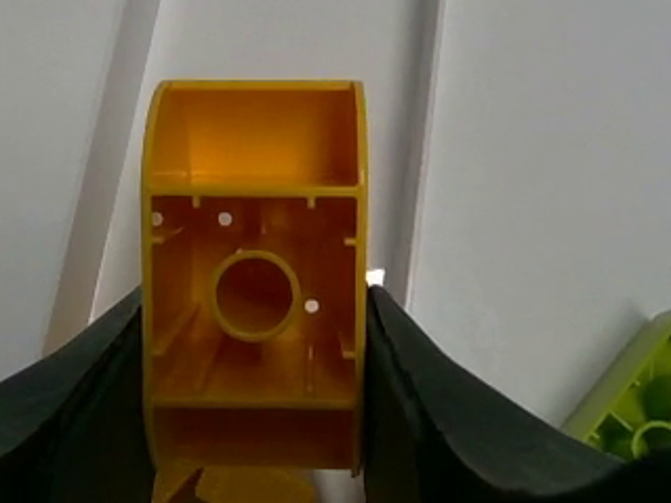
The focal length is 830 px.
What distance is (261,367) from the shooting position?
0.421 ft

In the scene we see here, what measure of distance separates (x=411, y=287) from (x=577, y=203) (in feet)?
0.176

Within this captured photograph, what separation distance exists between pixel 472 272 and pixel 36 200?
119 millimetres

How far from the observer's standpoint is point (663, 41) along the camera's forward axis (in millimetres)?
241

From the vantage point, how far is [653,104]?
0.236 metres

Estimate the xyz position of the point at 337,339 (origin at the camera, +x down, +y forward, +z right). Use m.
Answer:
(0.014, 0.130, 0.000)

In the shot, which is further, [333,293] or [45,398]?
[333,293]

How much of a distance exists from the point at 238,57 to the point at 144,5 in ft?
0.101

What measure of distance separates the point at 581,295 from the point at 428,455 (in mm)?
152

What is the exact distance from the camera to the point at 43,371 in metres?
0.101

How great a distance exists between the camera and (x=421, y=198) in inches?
8.60

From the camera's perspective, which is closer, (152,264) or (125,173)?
(152,264)

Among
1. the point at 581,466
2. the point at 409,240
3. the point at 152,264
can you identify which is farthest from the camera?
the point at 409,240

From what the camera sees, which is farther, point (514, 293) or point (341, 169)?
point (514, 293)

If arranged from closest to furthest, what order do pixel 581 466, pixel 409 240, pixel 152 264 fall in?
pixel 581 466, pixel 152 264, pixel 409 240

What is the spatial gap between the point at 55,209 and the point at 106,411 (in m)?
0.130

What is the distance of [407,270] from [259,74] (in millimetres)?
70

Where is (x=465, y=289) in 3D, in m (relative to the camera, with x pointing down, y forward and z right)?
(0.010, 0.220, 0.034)

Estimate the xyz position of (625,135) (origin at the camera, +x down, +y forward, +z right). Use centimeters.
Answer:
(-3.3, 23.3, 8.1)

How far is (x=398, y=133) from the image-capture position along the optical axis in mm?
229

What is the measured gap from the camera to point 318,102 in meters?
0.127

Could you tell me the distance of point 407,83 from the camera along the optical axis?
233mm

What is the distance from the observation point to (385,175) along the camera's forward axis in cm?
22.6
